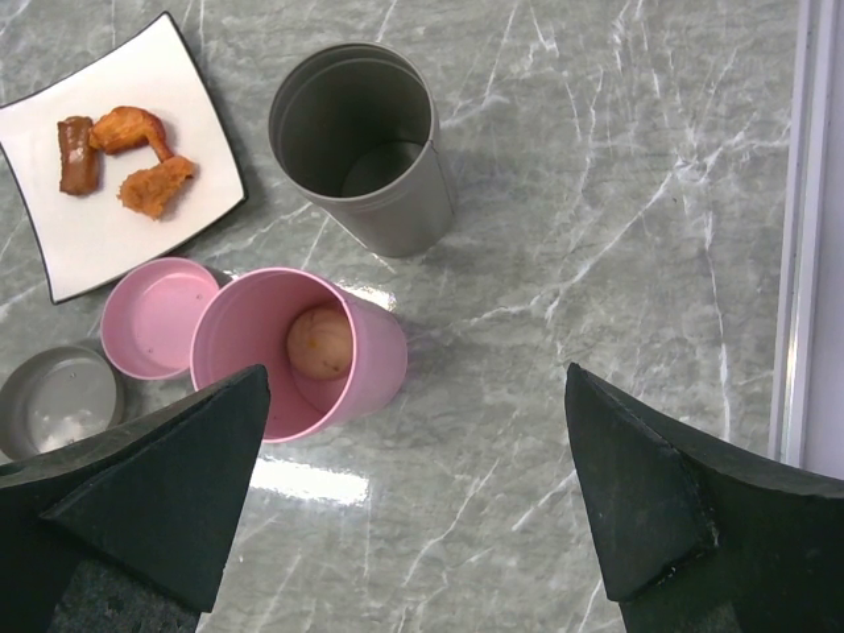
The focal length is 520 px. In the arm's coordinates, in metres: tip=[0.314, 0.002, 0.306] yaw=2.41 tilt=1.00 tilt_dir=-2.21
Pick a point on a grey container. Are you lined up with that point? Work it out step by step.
Grey container: pixel (352, 115)
Spot straight below the gripper: (480, 376)
Gap right in the image ≈ -0.091 m
Gap up in the image ≈ 0.197 m
Image right, in the arm's axes = (cos(yaw), sin(yaw)) = (cos(2.41), sin(2.41)) = (-0.744, 0.668)
Image up, in the arm's axes = (-sin(yaw), cos(yaw)) = (-0.668, -0.744)
Move = gap right × image right + gap up × image up = -0.091 × (-0.744, 0.668) + 0.197 × (-0.668, -0.744) = (-0.064, -0.207) m
New position = tip + move = (0.314, 0.002) + (-0.064, -0.207) = (0.250, -0.205) m
Length of the move = √((-0.064)² + (-0.207)²) = 0.217 m
Lined up (within 0.02 m)? 0.217 ≥ 0.02, so no
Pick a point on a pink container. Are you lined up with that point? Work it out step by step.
Pink container: pixel (241, 330)
Spot straight below the gripper: (480, 376)
Gap right in the image ≈ -0.158 m
Gap up in the image ≈ 0.031 m
Image right, in the arm's axes = (cos(yaw), sin(yaw)) = (cos(2.41), sin(2.41)) = (-0.744, 0.668)
Image up, in the arm's axes = (-sin(yaw), cos(yaw)) = (-0.668, -0.744)
Move = gap right × image right + gap up × image up = -0.158 × (-0.744, 0.668) + 0.031 × (-0.668, -0.744) = (0.097, -0.129) m
New position = tip + move = (0.314, 0.002) + (0.097, -0.129) = (0.411, -0.127) m
Length of the move = √(0.097² + (-0.129)²) = 0.161 m
Lined up (within 0.02 m)? 0.161 ≥ 0.02, so no
